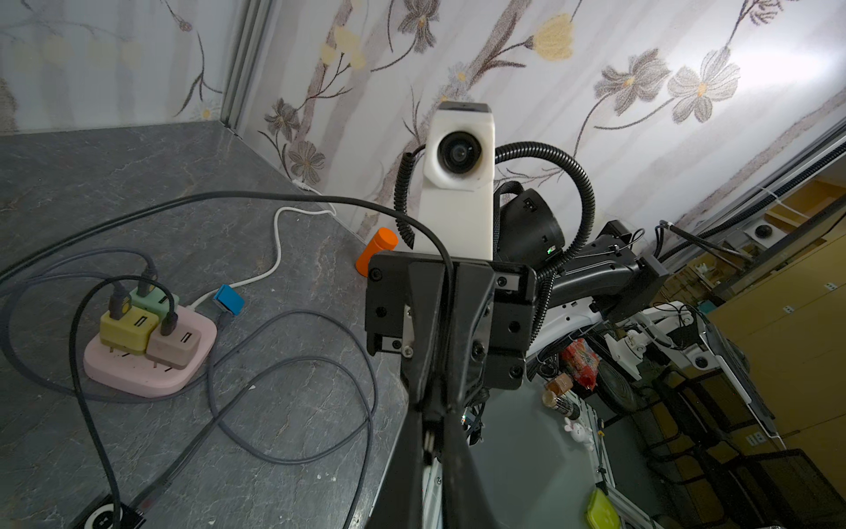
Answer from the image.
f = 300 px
Operator: If the end effector travels 7 cm straight along where it's pointed, does it stop short of the pink power strip?
Robot: Yes.
Operator: Is the pink power strip left or right of the gripper, and by how much, in cm?
Robot: Left 32.2 cm.
